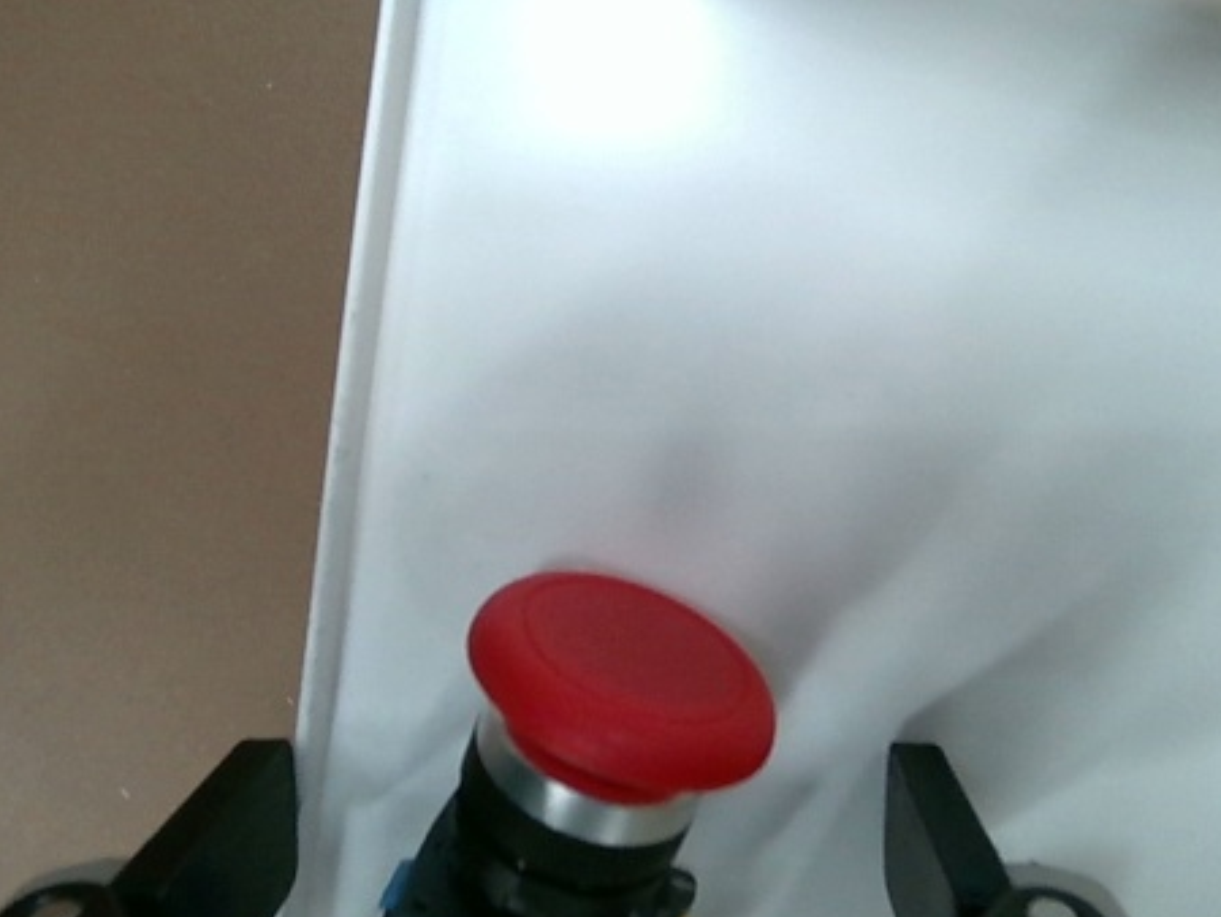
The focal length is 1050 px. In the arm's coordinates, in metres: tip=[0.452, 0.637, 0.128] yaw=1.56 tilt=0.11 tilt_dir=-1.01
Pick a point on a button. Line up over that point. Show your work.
Button: at (611, 728)
Going straight down, the gripper lands at: (602, 774)
Offset right in the image ≈ 0.009 m
Offset up in the image ≈ 0.031 m
Image right, in the arm's axes = (cos(yaw), sin(yaw)) = (cos(1.56), sin(1.56)) = (0.011, 1.000)
Image up, in the arm's axes = (-sin(yaw), cos(yaw)) = (-1.000, 0.011)
Move = offset right × image right + offset up × image up = 0.009 × (0.011, 1.000) + 0.031 × (-1.000, 0.011) = (-0.031, 0.009) m
New position = tip + move = (0.452, 0.637) + (-0.031, 0.009) = (0.421, 0.646) m
Length of the move = √((-0.031)² + 0.009²) = 0.032 m
Already lined up (within 0.02 m)? 0.032 ≥ 0.02, so no
